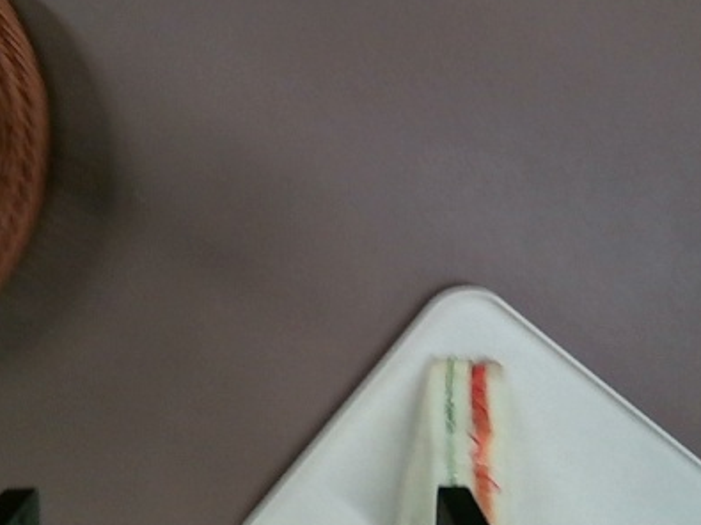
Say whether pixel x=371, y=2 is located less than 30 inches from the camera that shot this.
Yep
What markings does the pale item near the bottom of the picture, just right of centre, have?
It has a green stripe and a red-orange stripe running along it.
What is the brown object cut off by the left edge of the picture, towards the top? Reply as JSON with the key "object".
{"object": "woven basket"}
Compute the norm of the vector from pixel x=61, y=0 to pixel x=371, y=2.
8.1 inches
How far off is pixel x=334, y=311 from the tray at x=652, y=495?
9.9 inches
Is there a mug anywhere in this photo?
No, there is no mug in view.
